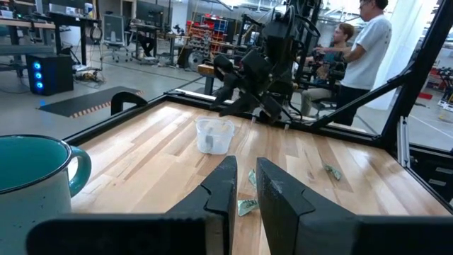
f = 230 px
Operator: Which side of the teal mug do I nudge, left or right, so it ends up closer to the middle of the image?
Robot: left
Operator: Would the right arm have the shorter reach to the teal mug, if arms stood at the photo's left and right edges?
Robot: no
